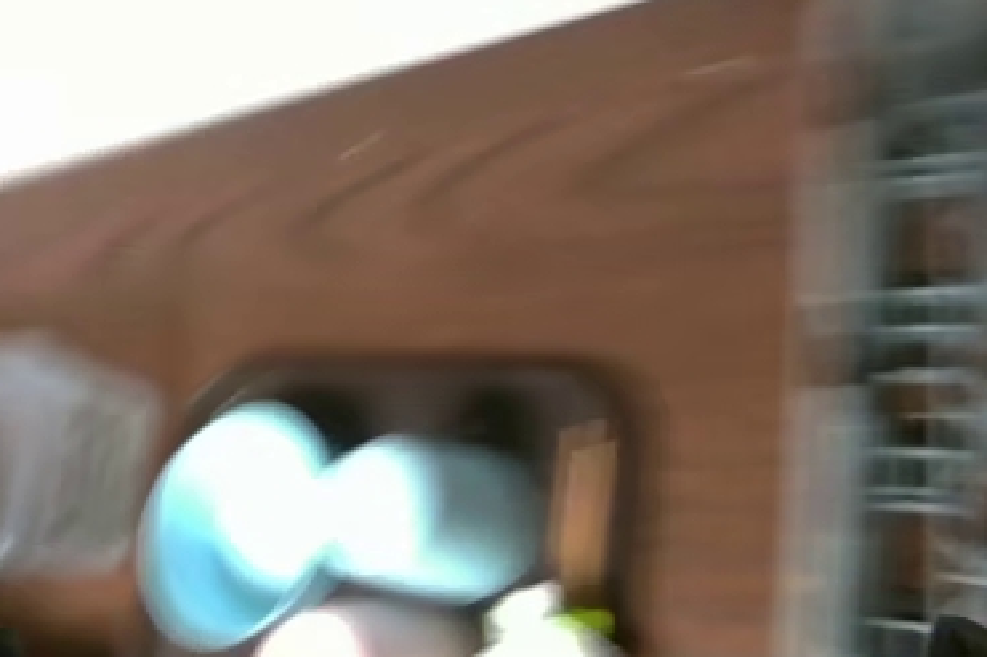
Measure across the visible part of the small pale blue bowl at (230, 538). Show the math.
Physical size ≈ 12.3 cm
Edge pixels: (229, 411), (239, 643)
Size in the image = √((239 - 229)² + (643 - 411)²) = 232 px
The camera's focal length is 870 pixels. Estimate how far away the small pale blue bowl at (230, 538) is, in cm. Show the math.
Distance = focal length × physical size / size in the image = 870 × 12.3 / 232 = 46.1 cm
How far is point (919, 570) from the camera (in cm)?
33.2
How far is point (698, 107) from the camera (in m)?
0.44
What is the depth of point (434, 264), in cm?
49.9
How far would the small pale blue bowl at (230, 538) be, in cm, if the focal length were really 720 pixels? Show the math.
Distance = focal length × physical size / size in the image = 720 × 12.3 / 232 = 38.2 cm
